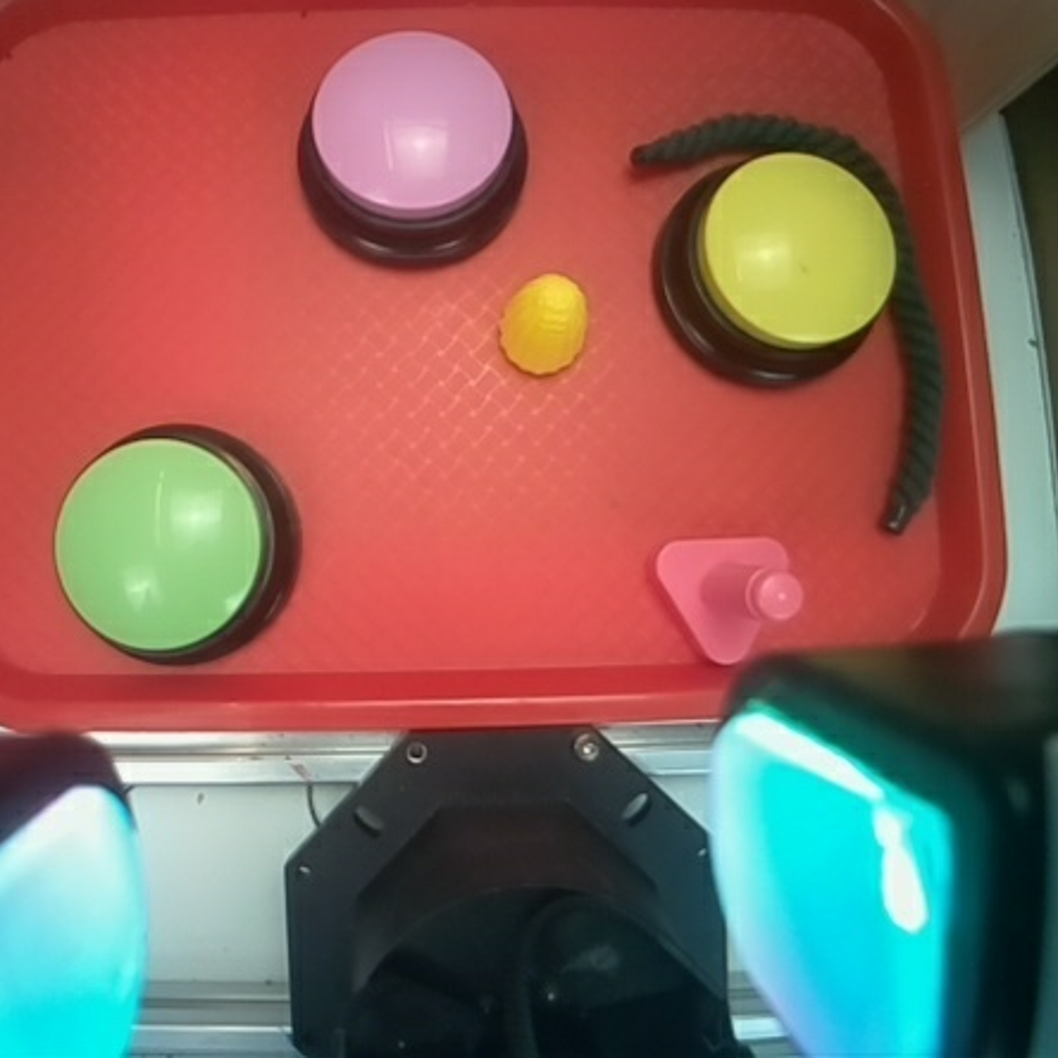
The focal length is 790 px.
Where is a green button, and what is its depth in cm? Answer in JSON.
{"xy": [158, 532], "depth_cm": 25.1}
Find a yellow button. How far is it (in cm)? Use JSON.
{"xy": [794, 241], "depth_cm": 26.5}
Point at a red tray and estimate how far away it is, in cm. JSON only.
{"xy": [122, 270], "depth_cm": 29.3}
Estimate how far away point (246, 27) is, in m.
0.301
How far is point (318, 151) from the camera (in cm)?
26.9
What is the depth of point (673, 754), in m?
0.280
